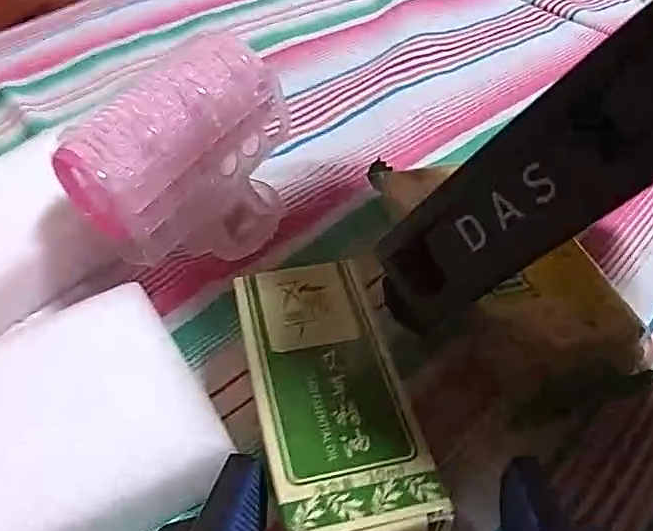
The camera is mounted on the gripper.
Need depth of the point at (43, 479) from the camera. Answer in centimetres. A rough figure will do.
12
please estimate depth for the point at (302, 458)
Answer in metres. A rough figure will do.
0.11
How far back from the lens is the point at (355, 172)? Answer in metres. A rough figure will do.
0.23
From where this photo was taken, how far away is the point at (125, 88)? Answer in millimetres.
163
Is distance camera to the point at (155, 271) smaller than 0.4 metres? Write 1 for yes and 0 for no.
1
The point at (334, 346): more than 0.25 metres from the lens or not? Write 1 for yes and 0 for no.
0
